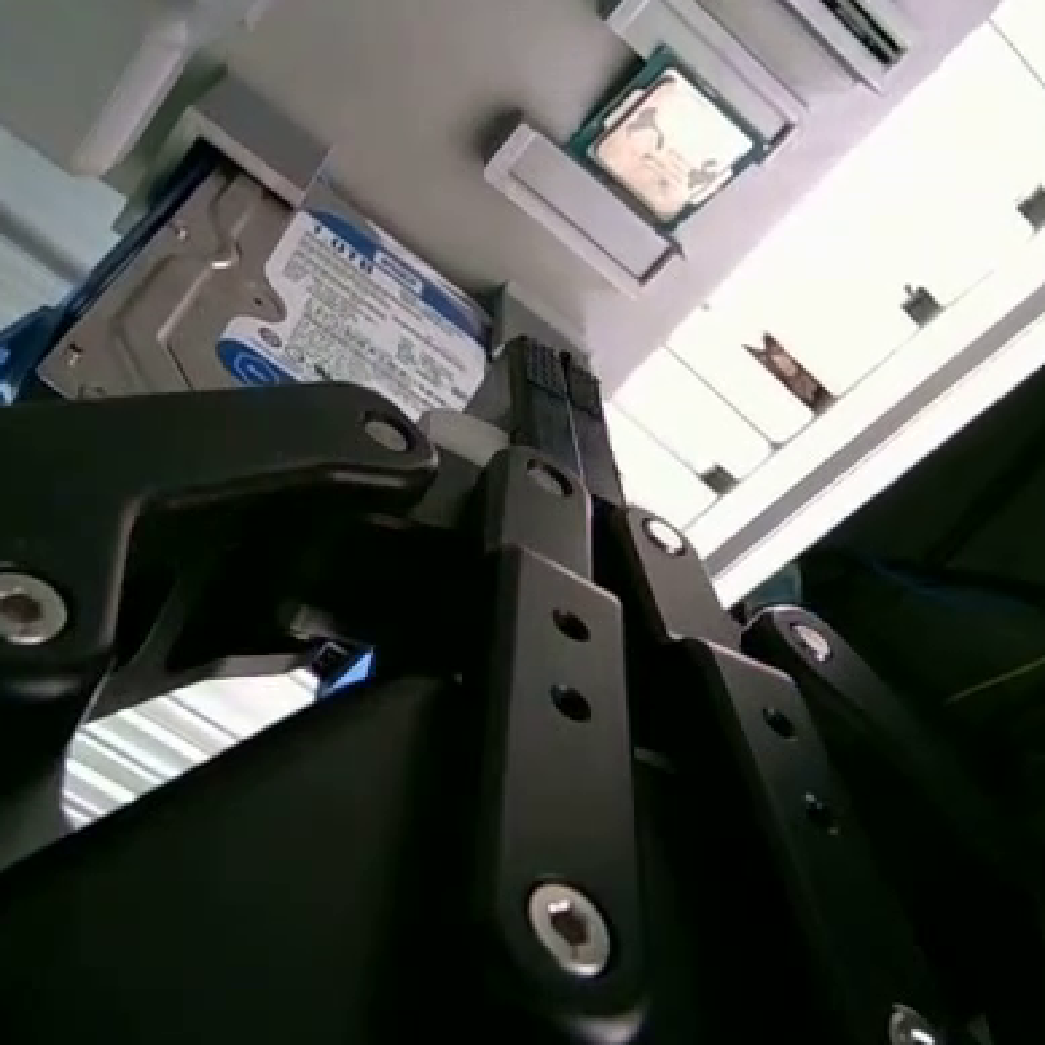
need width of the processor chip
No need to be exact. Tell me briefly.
Edge to edge, the processor chip spans 3 cm.
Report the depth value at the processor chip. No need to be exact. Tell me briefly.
Measured from the camera, the processor chip is 27 cm away.
